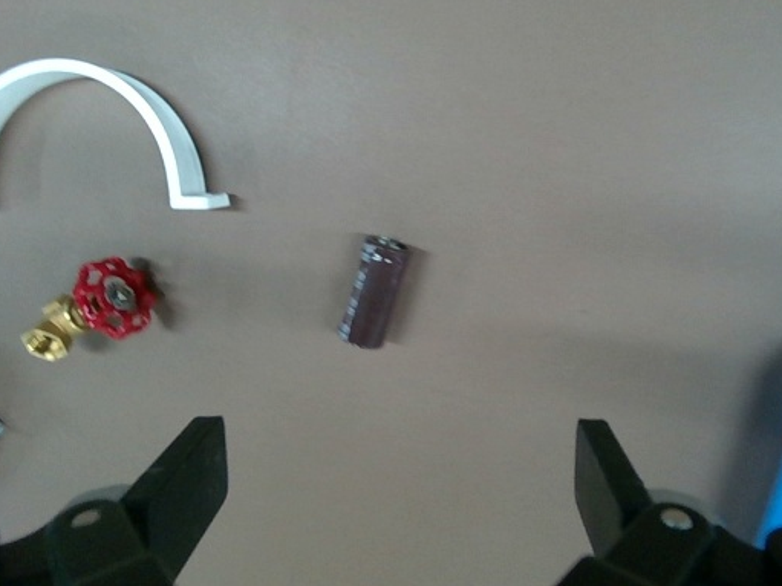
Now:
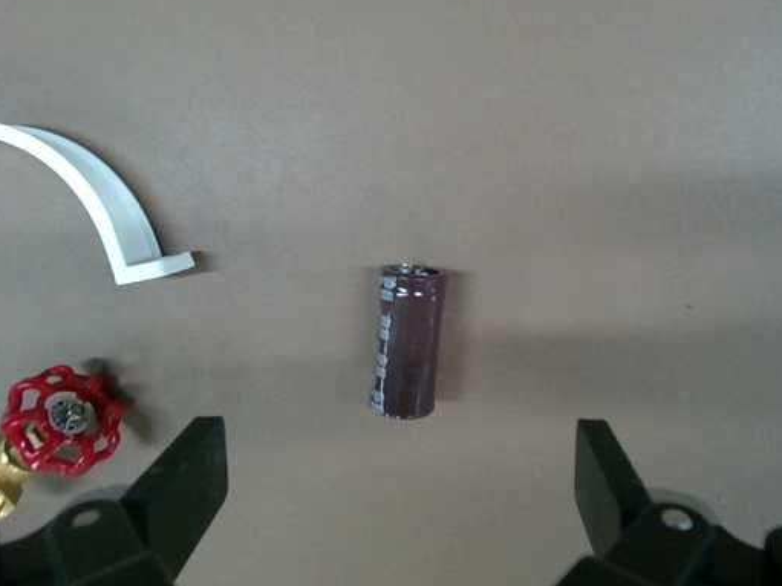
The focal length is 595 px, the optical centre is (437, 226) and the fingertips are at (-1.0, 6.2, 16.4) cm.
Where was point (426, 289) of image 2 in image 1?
[395, 259]
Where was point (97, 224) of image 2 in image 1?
[164, 159]
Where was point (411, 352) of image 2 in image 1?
[375, 302]
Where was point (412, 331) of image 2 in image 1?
[379, 287]
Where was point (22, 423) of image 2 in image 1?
[86, 292]
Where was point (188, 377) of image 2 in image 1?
[208, 286]
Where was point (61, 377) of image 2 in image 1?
[116, 266]
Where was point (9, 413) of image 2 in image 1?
[79, 284]
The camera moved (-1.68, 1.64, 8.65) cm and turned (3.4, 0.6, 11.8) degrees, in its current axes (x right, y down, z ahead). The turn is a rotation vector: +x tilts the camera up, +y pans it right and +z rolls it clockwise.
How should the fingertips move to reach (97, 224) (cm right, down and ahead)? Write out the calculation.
In image 1: (164, 159)
Lens distortion: small
Corrected for the turn = (164, 159) rotated by (-3.4, -0.6, -11.8) degrees = (153, 252)
Parallax in x = 153 - 97 = 56 px
Pixels from centre = 153 - 437 = -284 px
Depth = (focal length × move right - pixels from centre × move ahead) / parallax = (595 × (-1.68) - (-284) × 8.65) / 56 = (-999.6 - (-2456.6)) / 56 = 1457 / 56 = 26.0 cm
Right of the camera ≈ -15.0 cm
Down from the camera ≈ -0.1 cm
From the fingertips = (right, down, depth) - fingertips = (-15.0, -0.1, 26.0) - (-1.0, 6.2, 16.4) = (-14.0, -6.3, 9.6) cm
Would closing now pinch that exact spot? no
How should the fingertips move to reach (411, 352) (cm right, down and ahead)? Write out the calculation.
In image 1: (375, 302)
Lens distortion: small, but there's too little parallax to triangulate reliably
Depth by eye ≈ 24.6 cm
Right of the camera = (x - centre x) × depth / focal length = (411 - 437) × 24.6 / 595 = -1.1 cm
Down from the camera = (y - centre y) × depth / focal length = (352 - 226) × 24.6 / 595 = 5.2 cm
From the fingertips = (right, down, depth) - fingertips = (-1.1, 5.2, 24.6) - (-1.0, 6.2, 16.4) = (-0.1, -1.0, 8.2) cm
Would closing now pinch that exact spot? no
